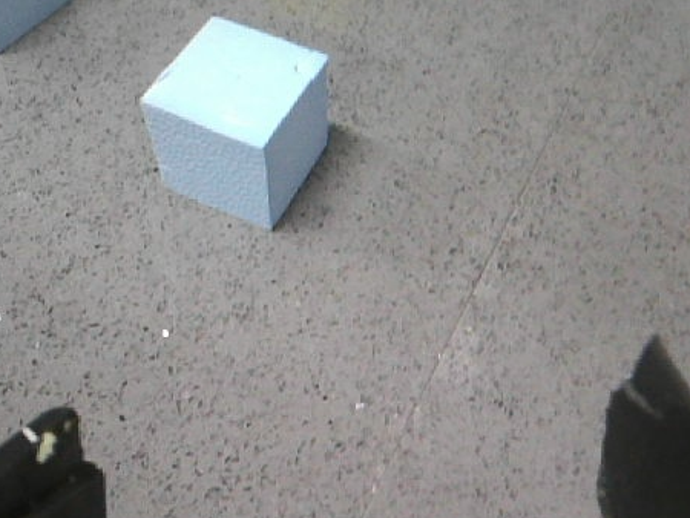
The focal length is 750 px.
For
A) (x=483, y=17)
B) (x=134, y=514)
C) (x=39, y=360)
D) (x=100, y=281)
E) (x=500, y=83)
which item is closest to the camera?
(x=134, y=514)

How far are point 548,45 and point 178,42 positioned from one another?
210 millimetres

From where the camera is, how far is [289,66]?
0.331 metres

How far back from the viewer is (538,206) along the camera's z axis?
1.208ft

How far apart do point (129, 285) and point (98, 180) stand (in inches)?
2.56

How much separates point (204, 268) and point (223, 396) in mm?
63

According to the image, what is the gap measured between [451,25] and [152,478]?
11.76 inches

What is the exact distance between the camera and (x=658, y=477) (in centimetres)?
9.8

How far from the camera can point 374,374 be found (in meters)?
0.316

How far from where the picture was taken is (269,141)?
0.308 m

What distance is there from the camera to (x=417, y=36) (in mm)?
434

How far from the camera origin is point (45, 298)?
33.1 cm

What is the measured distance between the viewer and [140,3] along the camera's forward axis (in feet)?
1.449

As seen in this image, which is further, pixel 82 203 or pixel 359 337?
pixel 82 203

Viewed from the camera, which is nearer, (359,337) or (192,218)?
(359,337)

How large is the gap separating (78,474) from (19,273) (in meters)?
0.255

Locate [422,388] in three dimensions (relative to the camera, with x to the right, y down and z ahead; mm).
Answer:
(32, 54, 314)

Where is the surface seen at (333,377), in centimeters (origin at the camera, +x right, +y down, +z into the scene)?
(-0.5, 5.0, 31.5)

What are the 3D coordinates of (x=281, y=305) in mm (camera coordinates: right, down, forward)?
(-28, 21, 333)

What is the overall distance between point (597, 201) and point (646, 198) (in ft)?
0.080

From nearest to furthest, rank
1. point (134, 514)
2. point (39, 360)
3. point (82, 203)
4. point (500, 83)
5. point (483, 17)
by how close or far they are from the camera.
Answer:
point (134, 514)
point (39, 360)
point (82, 203)
point (500, 83)
point (483, 17)

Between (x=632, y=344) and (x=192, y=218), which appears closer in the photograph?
(x=632, y=344)

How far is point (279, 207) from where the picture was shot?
35.2 cm
